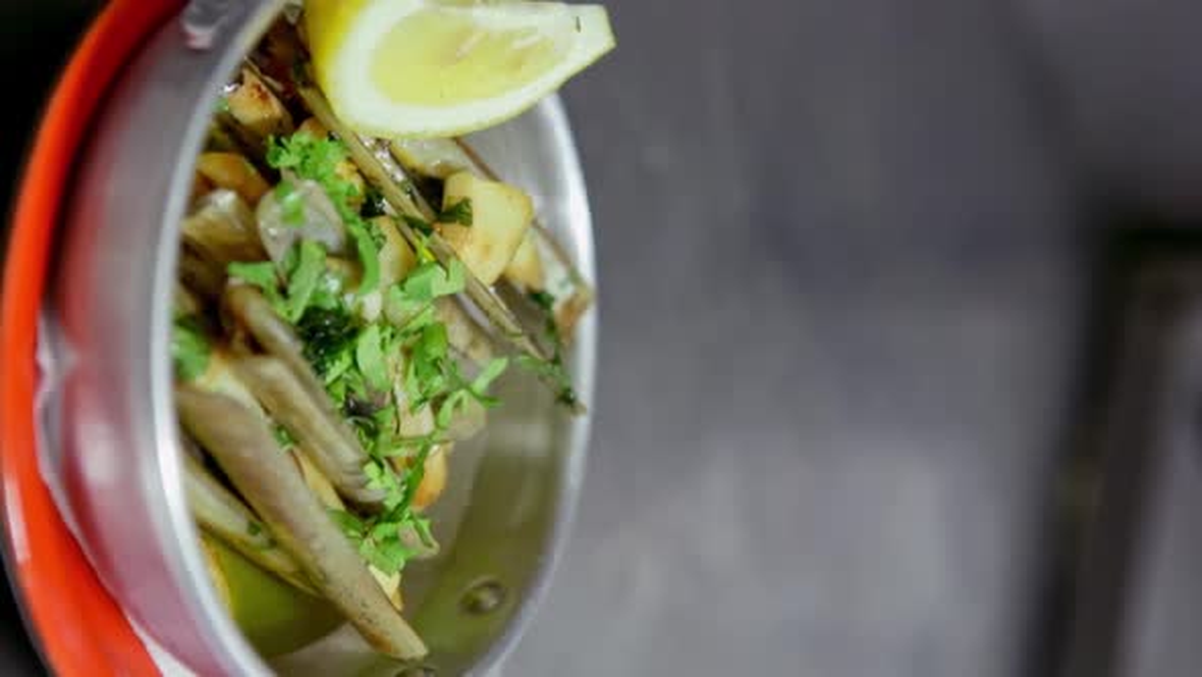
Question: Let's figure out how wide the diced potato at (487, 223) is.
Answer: 2.2 centimeters

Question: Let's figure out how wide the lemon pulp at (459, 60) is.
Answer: 1.9 centimeters

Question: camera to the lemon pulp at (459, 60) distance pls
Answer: 45.0 centimeters

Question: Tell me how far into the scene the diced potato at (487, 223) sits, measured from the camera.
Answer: 48.3 centimeters

